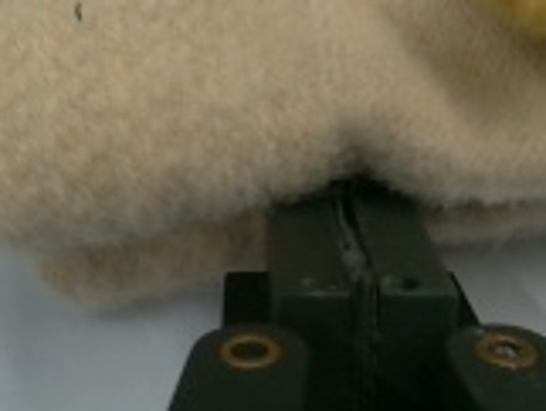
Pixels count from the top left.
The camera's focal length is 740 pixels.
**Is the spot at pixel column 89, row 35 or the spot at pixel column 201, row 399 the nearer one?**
the spot at pixel column 201, row 399

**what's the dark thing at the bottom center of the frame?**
closed gripper jaws

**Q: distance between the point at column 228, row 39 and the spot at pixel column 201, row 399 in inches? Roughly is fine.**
2 inches

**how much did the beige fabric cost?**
can't tell from the photo

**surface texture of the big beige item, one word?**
fuzzy

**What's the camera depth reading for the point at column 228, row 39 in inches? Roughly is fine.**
4 inches

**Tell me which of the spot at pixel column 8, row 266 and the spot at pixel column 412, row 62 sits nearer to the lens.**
the spot at pixel column 412, row 62

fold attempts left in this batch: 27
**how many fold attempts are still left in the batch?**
There are 27 fold attempts left.

